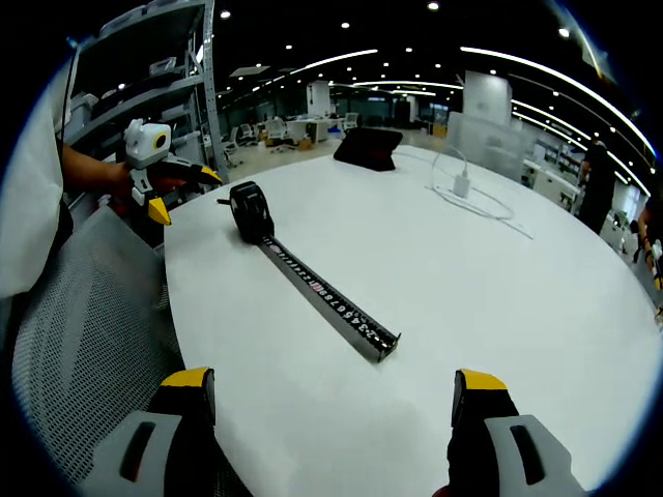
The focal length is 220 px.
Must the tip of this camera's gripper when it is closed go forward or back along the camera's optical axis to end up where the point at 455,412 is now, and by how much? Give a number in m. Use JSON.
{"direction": "back", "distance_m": 0.052}

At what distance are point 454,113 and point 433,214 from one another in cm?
99.6

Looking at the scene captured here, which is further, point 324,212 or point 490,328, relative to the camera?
point 324,212

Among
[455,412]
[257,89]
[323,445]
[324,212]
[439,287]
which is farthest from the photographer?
[257,89]

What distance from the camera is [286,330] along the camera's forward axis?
0.203 m

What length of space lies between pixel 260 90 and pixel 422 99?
427.4 cm

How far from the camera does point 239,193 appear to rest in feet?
0.932

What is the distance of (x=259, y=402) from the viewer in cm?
14.7

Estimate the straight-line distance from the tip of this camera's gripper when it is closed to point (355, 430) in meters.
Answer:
0.066

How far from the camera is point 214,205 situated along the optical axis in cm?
45.8

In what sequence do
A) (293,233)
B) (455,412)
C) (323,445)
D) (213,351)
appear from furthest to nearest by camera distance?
1. (293,233)
2. (213,351)
3. (323,445)
4. (455,412)

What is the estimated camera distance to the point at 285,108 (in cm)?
474.3

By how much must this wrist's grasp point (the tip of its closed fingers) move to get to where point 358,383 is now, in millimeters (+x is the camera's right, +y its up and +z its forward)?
(16, -38, 35)

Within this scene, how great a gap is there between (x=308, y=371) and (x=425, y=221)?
309mm

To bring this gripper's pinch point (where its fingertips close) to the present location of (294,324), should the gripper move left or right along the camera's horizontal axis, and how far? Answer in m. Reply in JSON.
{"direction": "left", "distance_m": 0.043}

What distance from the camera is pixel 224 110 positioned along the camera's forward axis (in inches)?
160.06

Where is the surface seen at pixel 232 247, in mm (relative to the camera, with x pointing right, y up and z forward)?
(-158, 23, 315)

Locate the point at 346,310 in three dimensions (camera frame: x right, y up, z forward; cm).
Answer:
(1.2, -4.5, 20.7)

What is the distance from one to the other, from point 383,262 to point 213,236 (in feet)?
0.946

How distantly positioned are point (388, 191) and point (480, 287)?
0.301 meters

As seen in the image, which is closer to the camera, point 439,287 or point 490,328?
point 490,328

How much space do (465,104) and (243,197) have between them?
530.1 cm

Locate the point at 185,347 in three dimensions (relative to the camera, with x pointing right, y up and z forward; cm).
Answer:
(-15.7, -8.9, 18.1)

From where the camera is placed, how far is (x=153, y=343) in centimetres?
18.4

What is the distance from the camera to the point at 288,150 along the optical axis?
3777 mm

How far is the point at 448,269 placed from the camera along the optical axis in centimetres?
26.1

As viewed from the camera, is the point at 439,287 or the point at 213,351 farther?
the point at 439,287
